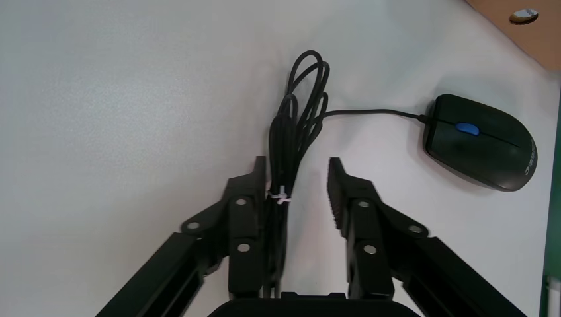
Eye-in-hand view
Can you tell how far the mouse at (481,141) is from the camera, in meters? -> 0.217 m.
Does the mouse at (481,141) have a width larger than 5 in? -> No.
